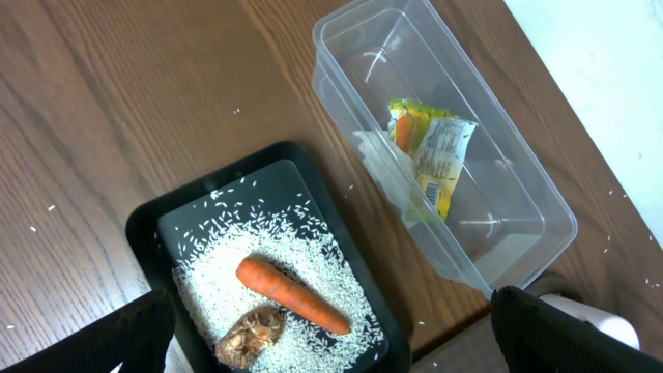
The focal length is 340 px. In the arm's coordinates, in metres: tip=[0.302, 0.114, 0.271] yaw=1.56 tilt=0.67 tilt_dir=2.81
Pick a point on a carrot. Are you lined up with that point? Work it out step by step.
Carrot: pixel (259, 275)
Where the gripper would land if it went straight down: (268, 260)
Gap right in the image ≈ -0.010 m
Gap up in the image ≈ -0.013 m
Image right, in the arm's axes = (cos(yaw), sin(yaw)) = (cos(1.56), sin(1.56)) = (0.011, 1.000)
Image up, in the arm's axes = (-sin(yaw), cos(yaw)) = (-1.000, 0.011)
Move = gap right × image right + gap up × image up = -0.010 × (0.011, 1.000) + (-0.013) × (-1.000, 0.011) = (0.013, -0.010) m
Goal = tip + move = (0.302, 0.114) + (0.013, -0.010) = (0.315, 0.104) m
Length of the move = √(0.013² + (-0.010)²) = 0.016 m
Lined up (within 0.02 m)? 0.016 < 0.02, so yes
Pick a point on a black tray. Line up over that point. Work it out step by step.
Black tray: pixel (169, 211)
Where the gripper would land if it went straight down: (268, 260)
Gap right in the image ≈ -0.104 m
Gap up in the image ≈ 0.049 m
Image right, in the arm's axes = (cos(yaw), sin(yaw)) = (cos(1.56), sin(1.56)) = (0.011, 1.000)
Image up, in the arm's axes = (-sin(yaw), cos(yaw)) = (-1.000, 0.011)
Move = gap right × image right + gap up × image up = -0.104 × (0.011, 1.000) + 0.049 × (-1.000, 0.011) = (-0.050, -0.103) m
Goal = tip + move = (0.302, 0.114) + (-0.050, -0.103) = (0.252, 0.011) m
Length of the move = √((-0.050)² + (-0.103)²) = 0.114 m
Lined up before the move (within 0.02 m)? 0.114 ≥ 0.02, so no
